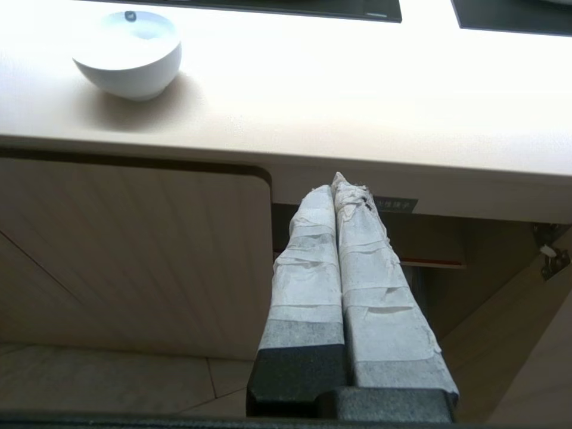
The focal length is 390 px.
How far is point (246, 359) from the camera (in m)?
1.144
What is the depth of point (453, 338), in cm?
86.9
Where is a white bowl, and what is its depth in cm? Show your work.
Location: (127, 55)
Edges: (76, 46), (180, 62)
Apparent size = √((180 - 76)² + (62 - 46)²) = 105 px
Physical size ≈ 11.2 cm
Depth = focal length · physical size / apparent size = 390 · 11.2 / 105 = 41.6 cm
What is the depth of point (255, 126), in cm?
41.8
